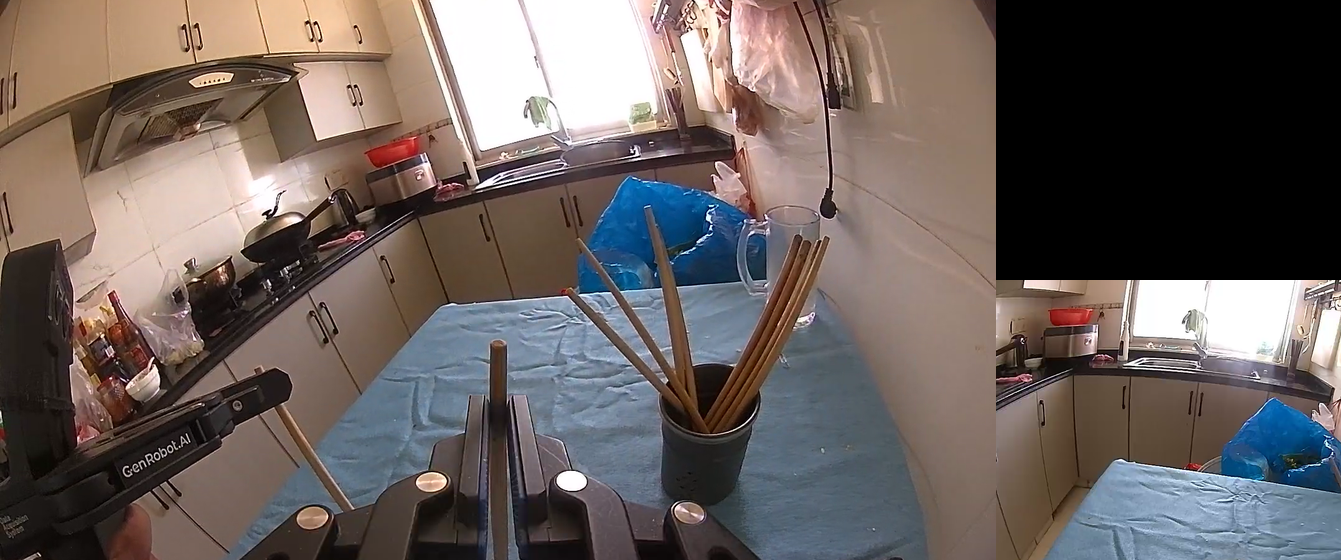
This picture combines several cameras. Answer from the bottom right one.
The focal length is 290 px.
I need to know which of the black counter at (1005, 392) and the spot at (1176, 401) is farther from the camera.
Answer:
the spot at (1176, 401)
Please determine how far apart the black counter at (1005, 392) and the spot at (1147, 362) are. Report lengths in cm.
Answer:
90.3 centimetres
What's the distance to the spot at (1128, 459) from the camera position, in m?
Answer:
1.749 metres
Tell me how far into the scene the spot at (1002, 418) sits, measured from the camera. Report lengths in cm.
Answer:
106.2 centimetres
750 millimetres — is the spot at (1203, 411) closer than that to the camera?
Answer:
no
